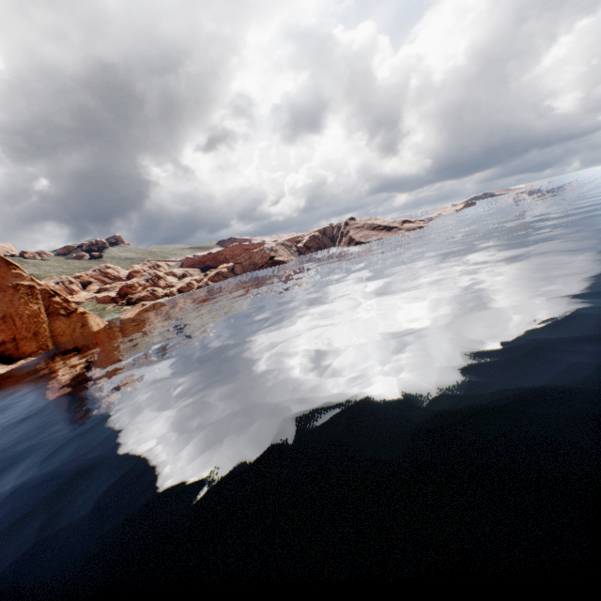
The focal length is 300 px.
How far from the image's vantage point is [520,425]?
1074cm

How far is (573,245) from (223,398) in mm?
39440

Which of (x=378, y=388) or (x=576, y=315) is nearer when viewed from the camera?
(x=378, y=388)

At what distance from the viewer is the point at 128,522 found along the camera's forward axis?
10938 mm

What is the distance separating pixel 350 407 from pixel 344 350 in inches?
271

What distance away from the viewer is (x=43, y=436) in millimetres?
19938

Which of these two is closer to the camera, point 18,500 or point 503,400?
point 503,400

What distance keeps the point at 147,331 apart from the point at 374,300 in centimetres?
3623

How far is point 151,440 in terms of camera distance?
52.5 feet

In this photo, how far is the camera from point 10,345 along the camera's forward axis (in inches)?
1977

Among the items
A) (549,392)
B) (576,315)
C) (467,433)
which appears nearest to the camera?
(467,433)

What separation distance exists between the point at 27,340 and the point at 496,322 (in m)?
67.8

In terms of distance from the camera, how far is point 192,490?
11727mm

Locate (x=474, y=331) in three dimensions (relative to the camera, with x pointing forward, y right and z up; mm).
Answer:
(18938, 10978, -1923)

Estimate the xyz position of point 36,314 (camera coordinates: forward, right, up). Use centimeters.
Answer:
(5331, -4690, -242)

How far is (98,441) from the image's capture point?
17.3m

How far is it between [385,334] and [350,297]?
14037mm

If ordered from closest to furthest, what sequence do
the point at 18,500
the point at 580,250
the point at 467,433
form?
the point at 467,433
the point at 18,500
the point at 580,250

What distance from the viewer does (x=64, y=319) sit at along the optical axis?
58.1 meters

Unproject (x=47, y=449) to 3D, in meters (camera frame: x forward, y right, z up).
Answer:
(18.00, -15.16, -8.92)

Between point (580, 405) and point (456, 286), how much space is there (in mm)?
19233

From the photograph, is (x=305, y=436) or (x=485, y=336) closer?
(x=305, y=436)

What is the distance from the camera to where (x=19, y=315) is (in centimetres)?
5119
